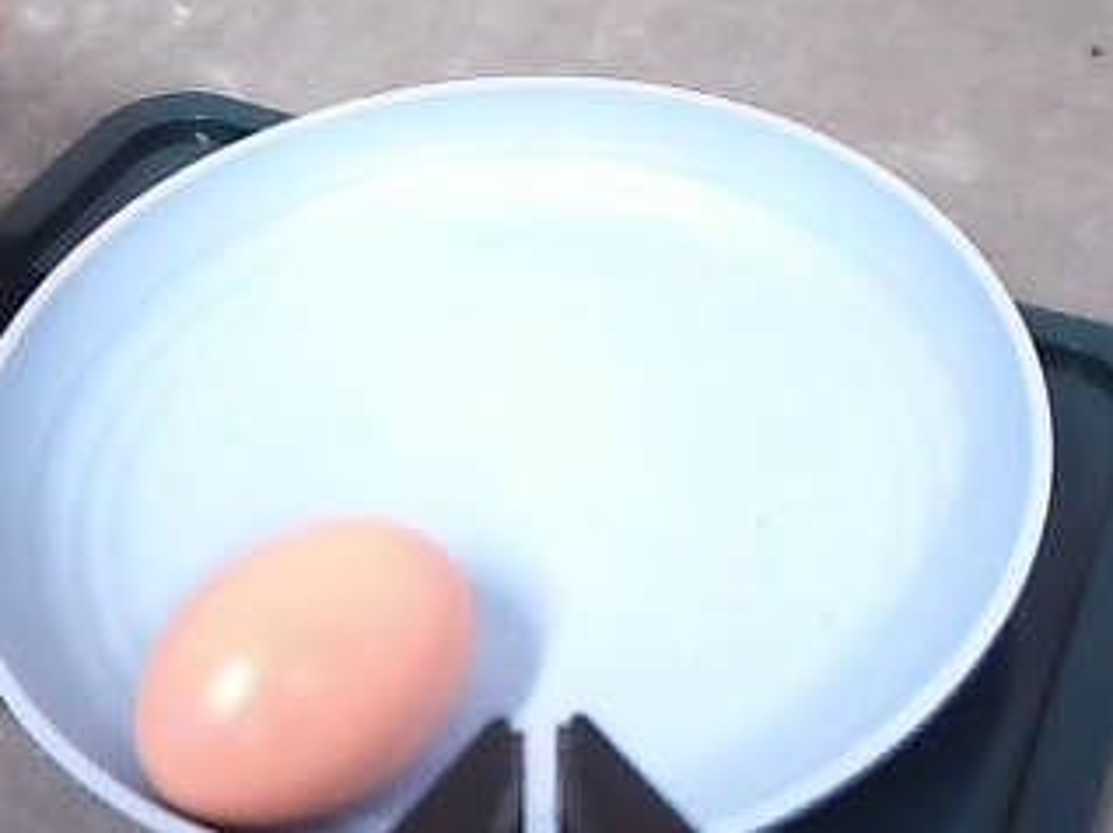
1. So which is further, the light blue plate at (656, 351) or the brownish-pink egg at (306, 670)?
The light blue plate.
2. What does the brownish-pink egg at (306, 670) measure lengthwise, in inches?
Approximately 2.3 inches.
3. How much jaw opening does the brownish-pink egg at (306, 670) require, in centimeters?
Approximately 4.2 centimeters.
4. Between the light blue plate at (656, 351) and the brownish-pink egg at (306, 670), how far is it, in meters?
Approximately 0.117 meters.
